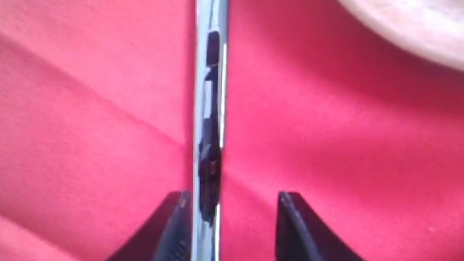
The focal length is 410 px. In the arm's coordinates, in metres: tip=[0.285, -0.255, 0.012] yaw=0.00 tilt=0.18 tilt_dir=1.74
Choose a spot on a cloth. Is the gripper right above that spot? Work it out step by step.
Cloth: pixel (384, 135)
Spot straight below the gripper: (238, 194)
Gap right in the image: about 0.047 m
Gap up in the image: about 0.022 m
Image right, in the arm's axes = (cos(yaw), sin(yaw)) = (cos(0.00), sin(0.00)) = (1.000, 0.000)
Image up, in the arm's axes = (-sin(yaw), cos(yaw)) = (0.000, 1.000)
Move = gap right * image right + gap up * image up = 0.047 * (1.000, 0.000) + 0.022 * (0.000, 1.000) = (0.047, 0.022) m
Goal = tip + move = (0.285, -0.255) + (0.047, 0.022) = (0.332, -0.233) m
Distance to move = sqrt(0.047^2 + 0.022^2) = 0.052 m
Lined up (within 0.02 m)? 0.052 >= 0.02, so no
